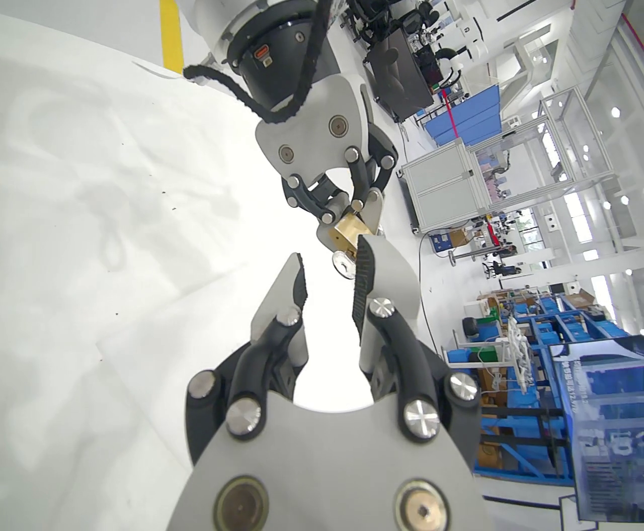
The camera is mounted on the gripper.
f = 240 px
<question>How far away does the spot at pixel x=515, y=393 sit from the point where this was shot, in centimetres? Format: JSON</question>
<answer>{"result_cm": 229.9}</answer>
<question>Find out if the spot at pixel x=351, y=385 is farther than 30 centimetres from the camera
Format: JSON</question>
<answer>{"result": true}</answer>
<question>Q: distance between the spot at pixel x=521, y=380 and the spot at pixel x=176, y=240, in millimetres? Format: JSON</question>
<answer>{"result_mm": 3154}</answer>
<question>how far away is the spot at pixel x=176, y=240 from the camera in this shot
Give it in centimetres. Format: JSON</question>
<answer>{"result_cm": 29.3}</answer>
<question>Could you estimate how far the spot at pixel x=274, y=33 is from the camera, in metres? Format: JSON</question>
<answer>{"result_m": 0.128}</answer>
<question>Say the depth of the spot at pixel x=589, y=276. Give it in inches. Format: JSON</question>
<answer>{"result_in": 208.6}</answer>
